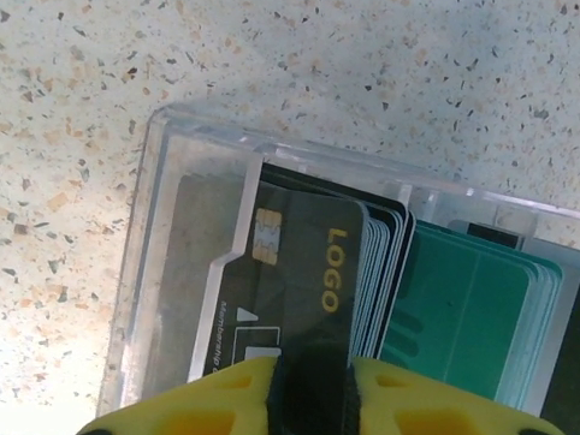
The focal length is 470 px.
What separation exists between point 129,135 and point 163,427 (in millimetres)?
83

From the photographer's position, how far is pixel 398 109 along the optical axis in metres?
0.154

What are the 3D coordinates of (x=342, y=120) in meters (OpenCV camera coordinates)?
(0.017, -0.031, 0.148)

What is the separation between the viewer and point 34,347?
0.434 ft

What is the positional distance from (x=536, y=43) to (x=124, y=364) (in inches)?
7.01

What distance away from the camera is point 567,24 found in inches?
6.71

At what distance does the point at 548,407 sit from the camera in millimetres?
107

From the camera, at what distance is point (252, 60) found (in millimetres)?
134

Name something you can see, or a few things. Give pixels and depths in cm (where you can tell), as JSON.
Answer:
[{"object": "clear box", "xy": [159, 273]}, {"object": "black card", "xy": [303, 261], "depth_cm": 8.9}, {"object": "credit cards", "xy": [448, 309], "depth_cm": 10.4}]

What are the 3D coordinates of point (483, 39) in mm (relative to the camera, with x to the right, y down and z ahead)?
(67, -62, 159)

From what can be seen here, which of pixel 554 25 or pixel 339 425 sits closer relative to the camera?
pixel 339 425

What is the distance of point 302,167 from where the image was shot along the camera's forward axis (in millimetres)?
146

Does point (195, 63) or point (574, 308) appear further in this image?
point (195, 63)

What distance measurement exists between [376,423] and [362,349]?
0.030 meters

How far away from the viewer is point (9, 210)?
12.2cm

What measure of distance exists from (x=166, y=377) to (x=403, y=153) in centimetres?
10.5

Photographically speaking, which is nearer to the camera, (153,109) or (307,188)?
(307,188)

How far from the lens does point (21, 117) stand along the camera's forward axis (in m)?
0.118
